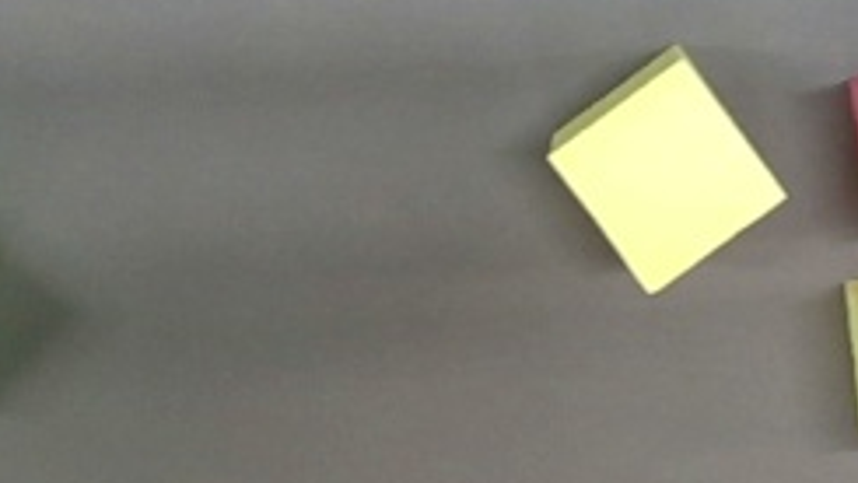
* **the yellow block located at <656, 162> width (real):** 59 millimeters
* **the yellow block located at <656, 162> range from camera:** 474 millimeters
